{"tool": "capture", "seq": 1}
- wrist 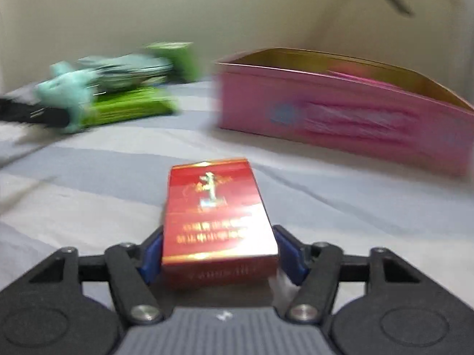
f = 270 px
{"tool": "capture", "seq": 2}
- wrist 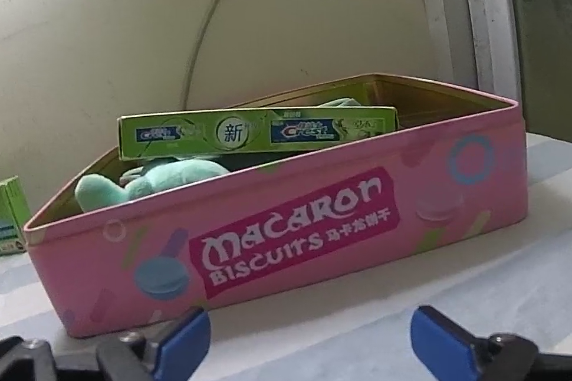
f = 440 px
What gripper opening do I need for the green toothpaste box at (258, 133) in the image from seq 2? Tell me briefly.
Just about 30 mm.
